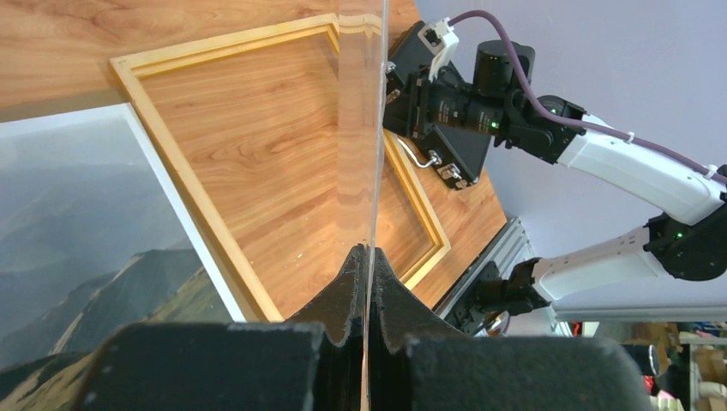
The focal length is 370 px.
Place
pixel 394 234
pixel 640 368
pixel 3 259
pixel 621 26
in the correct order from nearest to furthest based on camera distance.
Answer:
pixel 3 259
pixel 394 234
pixel 621 26
pixel 640 368

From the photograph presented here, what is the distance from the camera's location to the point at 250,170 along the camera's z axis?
1.581ft

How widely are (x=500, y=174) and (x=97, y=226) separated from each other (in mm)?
869

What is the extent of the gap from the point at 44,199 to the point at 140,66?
0.178 metres

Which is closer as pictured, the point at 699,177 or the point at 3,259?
the point at 3,259

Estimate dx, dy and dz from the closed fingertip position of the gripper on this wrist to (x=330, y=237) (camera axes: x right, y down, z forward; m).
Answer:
(-0.057, 0.025, 0.398)

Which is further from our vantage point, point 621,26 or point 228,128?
point 621,26

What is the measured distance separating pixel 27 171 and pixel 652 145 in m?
0.667

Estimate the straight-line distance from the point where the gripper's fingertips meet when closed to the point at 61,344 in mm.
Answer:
330

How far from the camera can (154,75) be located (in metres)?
0.424

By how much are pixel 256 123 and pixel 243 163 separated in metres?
0.064

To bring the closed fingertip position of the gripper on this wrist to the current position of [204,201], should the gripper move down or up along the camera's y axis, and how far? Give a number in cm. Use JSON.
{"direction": "up", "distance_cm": 2.6}

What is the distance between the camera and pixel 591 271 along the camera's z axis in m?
0.573

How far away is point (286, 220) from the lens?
0.503m

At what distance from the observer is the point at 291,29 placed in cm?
57.8

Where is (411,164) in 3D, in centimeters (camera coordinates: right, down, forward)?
(7.9, -8.5, 71.7)

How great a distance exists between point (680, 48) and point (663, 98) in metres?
0.088

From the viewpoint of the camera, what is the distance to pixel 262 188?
48.9 centimetres

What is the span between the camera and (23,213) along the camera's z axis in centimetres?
31.9

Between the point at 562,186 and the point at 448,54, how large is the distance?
1.767ft

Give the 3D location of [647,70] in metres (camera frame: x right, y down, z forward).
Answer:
(0.533, -0.266, 0.703)

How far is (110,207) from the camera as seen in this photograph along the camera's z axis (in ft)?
1.192

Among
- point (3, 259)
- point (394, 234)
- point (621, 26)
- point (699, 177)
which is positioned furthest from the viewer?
point (621, 26)

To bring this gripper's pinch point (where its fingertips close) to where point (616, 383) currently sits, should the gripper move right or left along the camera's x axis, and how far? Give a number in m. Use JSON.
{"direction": "right", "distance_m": 0.022}

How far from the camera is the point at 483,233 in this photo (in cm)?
84.6

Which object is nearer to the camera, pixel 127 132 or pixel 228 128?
pixel 127 132

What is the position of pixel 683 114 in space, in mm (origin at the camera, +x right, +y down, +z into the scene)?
(598, -181, 699)
